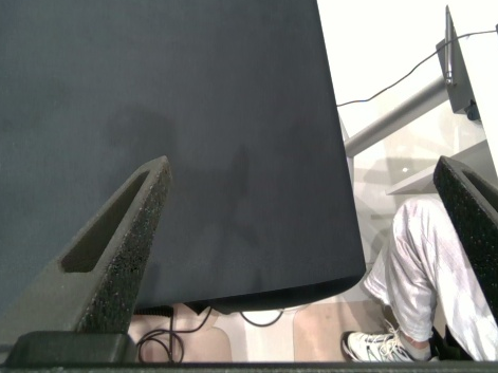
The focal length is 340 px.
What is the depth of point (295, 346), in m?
1.03
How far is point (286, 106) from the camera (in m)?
0.42
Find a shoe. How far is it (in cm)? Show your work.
Location: (366, 347)
Edge pixels: (342, 343), (400, 343)
Size in the image = 400 − 342 = 58 px
Actual size ≈ 17.7 cm
Depth = focal length × actual size / size in the image = 340 × 17.7 / 58 = 103.8 cm
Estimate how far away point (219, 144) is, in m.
0.37
